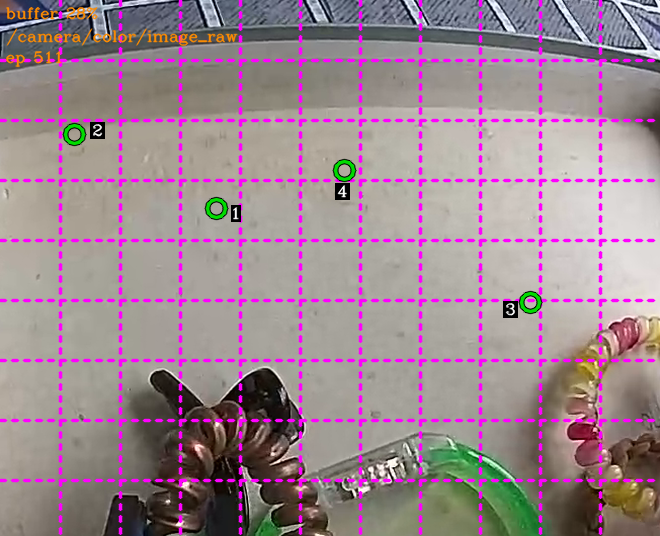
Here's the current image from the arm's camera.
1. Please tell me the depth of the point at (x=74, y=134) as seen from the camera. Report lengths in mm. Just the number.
189
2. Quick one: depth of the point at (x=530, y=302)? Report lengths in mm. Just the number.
182
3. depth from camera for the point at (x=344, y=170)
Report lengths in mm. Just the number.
196
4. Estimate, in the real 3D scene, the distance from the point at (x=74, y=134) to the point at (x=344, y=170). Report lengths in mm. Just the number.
88
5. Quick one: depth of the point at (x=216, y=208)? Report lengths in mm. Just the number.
182
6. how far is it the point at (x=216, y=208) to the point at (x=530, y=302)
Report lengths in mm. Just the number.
98
